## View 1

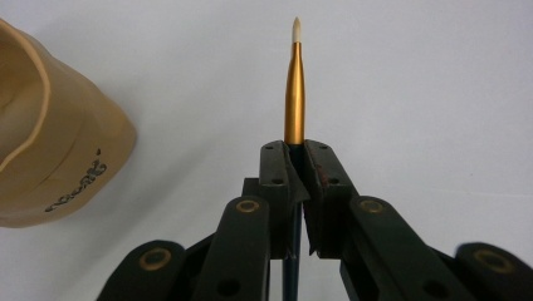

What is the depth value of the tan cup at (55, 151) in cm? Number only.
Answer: 10.0
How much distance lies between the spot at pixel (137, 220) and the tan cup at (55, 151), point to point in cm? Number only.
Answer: 7.1
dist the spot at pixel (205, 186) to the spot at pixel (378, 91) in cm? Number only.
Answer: 12.9
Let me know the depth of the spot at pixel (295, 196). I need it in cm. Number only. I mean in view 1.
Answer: 8.3
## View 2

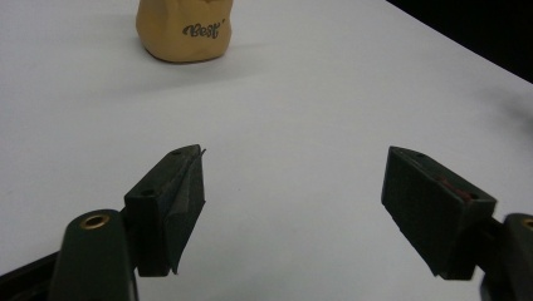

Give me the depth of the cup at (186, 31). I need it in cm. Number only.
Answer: 22.4
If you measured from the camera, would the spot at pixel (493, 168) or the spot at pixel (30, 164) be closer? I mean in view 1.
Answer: spot at pixel (30, 164)
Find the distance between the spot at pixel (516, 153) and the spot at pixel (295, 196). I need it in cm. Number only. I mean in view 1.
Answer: 19.5
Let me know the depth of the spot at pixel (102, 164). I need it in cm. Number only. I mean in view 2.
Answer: 15.2
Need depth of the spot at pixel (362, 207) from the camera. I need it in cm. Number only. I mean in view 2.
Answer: 18.0
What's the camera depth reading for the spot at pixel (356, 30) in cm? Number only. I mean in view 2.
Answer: 43.2
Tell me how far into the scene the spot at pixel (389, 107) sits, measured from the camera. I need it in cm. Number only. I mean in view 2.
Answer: 28.8
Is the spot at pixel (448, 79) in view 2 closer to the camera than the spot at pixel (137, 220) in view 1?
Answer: No
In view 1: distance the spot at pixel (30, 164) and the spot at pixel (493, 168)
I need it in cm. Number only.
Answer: 25.4
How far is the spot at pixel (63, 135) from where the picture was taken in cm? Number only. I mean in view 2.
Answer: 15.8
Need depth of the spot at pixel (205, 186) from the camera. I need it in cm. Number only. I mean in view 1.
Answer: 16.5
